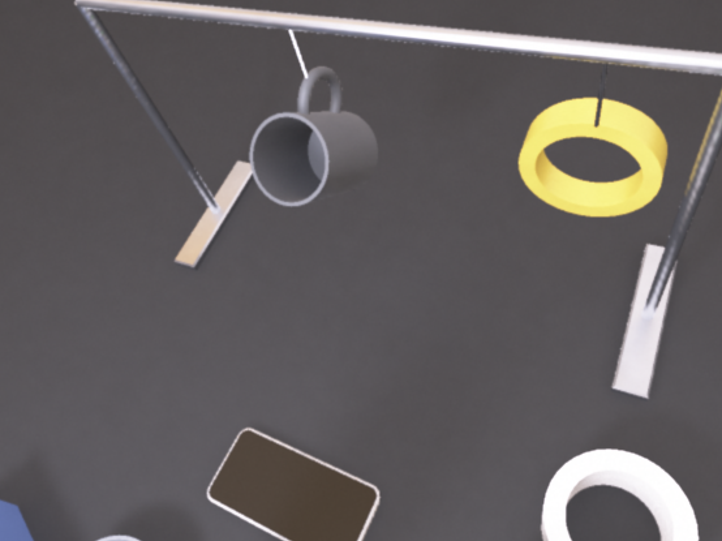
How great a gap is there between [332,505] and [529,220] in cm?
35.6

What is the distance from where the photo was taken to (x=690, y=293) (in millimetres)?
594

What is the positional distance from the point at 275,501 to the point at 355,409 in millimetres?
110

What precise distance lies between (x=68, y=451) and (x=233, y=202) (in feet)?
1.083

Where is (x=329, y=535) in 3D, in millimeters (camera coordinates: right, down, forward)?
(-27, 228, 536)

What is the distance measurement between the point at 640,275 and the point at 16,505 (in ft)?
2.146

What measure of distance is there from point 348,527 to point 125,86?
0.740 m

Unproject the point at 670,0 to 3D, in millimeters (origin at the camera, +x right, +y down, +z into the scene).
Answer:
(402, -351, 811)

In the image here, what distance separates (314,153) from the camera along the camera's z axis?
58.5 centimetres

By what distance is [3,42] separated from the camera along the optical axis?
109.7cm

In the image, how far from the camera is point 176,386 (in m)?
0.655

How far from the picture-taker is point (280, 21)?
445mm

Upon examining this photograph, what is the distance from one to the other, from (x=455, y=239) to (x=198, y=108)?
44.0cm

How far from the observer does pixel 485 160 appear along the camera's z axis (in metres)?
0.732

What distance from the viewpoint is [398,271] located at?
0.675m

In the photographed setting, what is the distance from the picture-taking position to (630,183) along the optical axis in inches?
18.59

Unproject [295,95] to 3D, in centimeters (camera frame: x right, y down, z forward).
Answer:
(-9.1, -24.1, 86.2)

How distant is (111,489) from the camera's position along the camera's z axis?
608mm
